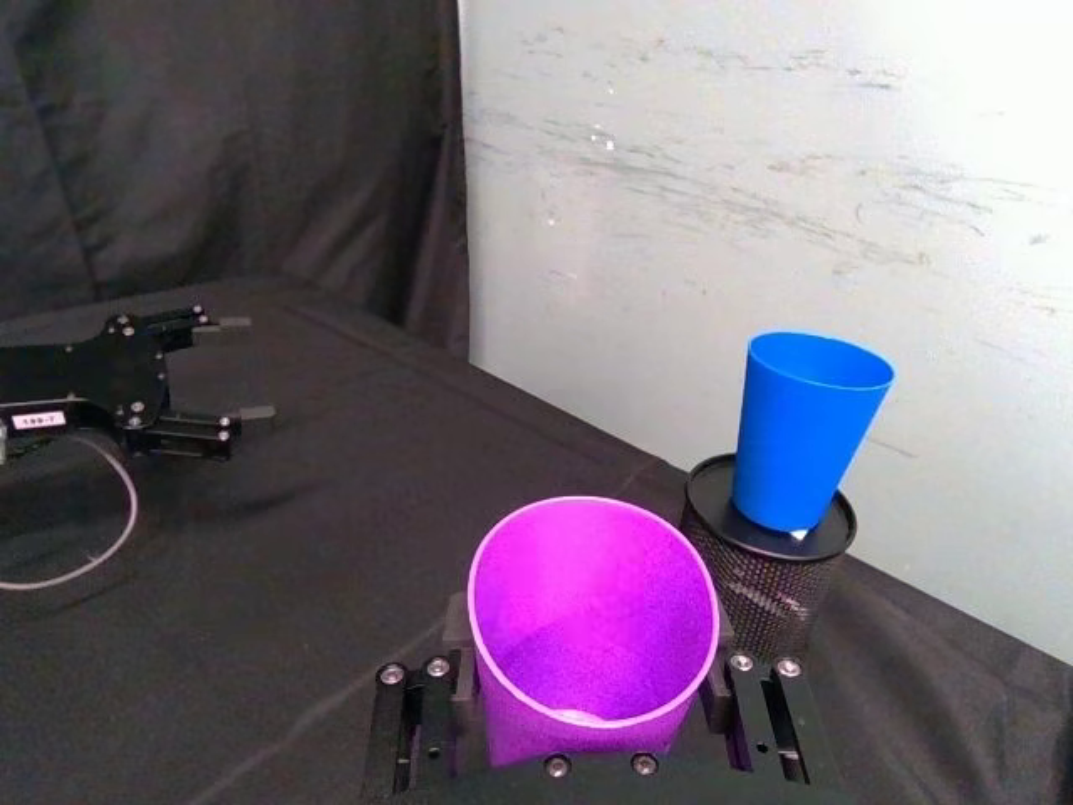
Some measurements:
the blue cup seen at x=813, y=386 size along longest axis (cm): 9
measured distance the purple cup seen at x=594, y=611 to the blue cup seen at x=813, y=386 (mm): 151
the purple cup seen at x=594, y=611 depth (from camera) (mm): 176
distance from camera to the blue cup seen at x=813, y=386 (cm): 27
